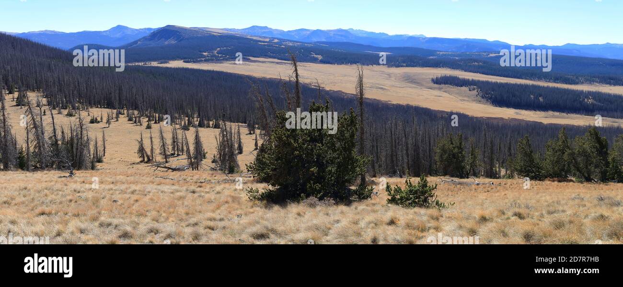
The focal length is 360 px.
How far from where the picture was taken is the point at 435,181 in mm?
42500

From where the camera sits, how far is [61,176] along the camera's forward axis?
3412 centimetres

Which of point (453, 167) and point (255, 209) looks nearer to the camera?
point (255, 209)

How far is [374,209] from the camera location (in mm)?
18672

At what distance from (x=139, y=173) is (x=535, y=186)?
43.9 metres

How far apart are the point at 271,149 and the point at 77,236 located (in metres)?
13.9

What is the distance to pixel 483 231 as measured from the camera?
39.2ft

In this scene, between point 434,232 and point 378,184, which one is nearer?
point 434,232

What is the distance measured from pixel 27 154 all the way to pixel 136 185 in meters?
31.8

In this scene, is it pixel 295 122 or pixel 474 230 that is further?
pixel 295 122

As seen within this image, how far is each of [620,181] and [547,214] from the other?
145ft

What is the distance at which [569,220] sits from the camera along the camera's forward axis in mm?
12484

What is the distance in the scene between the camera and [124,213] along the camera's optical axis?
16391 millimetres

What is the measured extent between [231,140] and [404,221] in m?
42.8

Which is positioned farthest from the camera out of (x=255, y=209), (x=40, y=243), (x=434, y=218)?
(x=255, y=209)

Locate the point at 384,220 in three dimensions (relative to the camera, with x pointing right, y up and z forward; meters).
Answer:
(2.86, -3.03, 14.16)

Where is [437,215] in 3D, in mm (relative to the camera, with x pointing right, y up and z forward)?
(5286, -3011, 15086)

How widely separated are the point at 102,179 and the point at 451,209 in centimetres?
2838

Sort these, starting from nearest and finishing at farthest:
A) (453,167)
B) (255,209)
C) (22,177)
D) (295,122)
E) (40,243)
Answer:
(40,243) < (255,209) < (295,122) < (22,177) < (453,167)

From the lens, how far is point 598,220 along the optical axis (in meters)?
12.4

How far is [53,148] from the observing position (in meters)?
55.2

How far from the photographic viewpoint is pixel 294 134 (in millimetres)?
22188

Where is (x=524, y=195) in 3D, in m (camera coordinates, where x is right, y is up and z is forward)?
(16.35, -3.98, 27.48)
